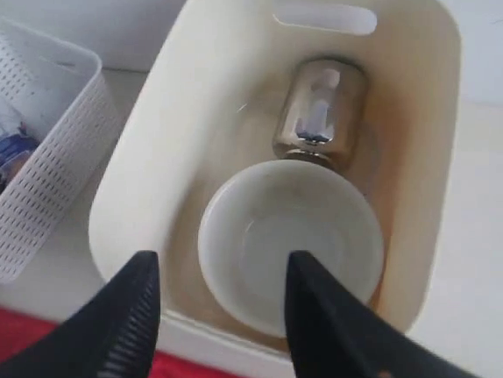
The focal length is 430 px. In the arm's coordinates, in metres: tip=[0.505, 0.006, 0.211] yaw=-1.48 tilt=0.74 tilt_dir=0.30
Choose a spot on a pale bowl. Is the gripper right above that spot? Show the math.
Pale bowl: pixel (273, 224)
Where the gripper would land: (269, 313)
Gap right in the picture: about 0.004 m
Gap up in the picture: about 0.069 m
Picture right, in the arm's axes = (cos(yaw), sin(yaw)) = (cos(-1.48), sin(-1.48)) = (0.091, -0.996)
Picture up, in the arm's axes = (-sin(yaw), cos(yaw)) = (0.996, 0.091)
Move = gap right * picture right + gap up * picture up = 0.004 * (0.091, -0.996) + 0.069 * (0.996, 0.091) = (0.069, 0.002) m
New position = tip + move = (0.505, 0.006) + (0.069, 0.002) = (0.574, 0.008) m
Length of the move = sqrt(0.069^2 + 0.002^2) = 0.069 m
Lined up (within 0.02 m)? 0.069 >= 0.02, so no
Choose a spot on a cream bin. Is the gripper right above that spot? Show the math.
Cream bin: pixel (139, 153)
Where the gripper would land: (269, 313)
Gap right in the picture: about -0.074 m
Gap up in the picture: about 0.091 m
Picture right, in the arm's axes = (cos(yaw), sin(yaw)) = (cos(-1.48), sin(-1.48)) = (0.091, -0.996)
Picture up, in the arm's axes = (-sin(yaw), cos(yaw)) = (0.996, 0.091)
Move = gap right * picture right + gap up * picture up = -0.074 * (0.091, -0.996) + 0.091 * (0.996, 0.091) = (0.084, 0.082) m
New position = tip + move = (0.505, 0.006) + (0.084, 0.082) = (0.589, 0.088) m
Length of the move = sqrt(0.084^2 + 0.082^2) = 0.117 m
Lined up (within 0.02 m)? 0.117 >= 0.02, so no
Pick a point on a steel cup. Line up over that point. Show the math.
Steel cup: pixel (321, 110)
Where the gripper would land: (269, 313)
Gap right in the picture: about 0.046 m
Gap up in the picture: about 0.151 m
Picture right, in the arm's axes = (cos(yaw), sin(yaw)) = (cos(-1.48), sin(-1.48)) = (0.091, -0.996)
Picture up, in the arm's axes = (-sin(yaw), cos(yaw)) = (0.996, 0.091)
Move = gap right * picture right + gap up * picture up = 0.046 * (0.091, -0.996) + 0.151 * (0.996, 0.091) = (0.155, -0.032) m
New position = tip + move = (0.505, 0.006) + (0.155, -0.032) = (0.660, -0.026) m
Length of the move = sqrt(0.155^2 + (-0.032)^2) = 0.158 m
Lined up before the move (within 0.02 m)? 0.158 >= 0.02, so no
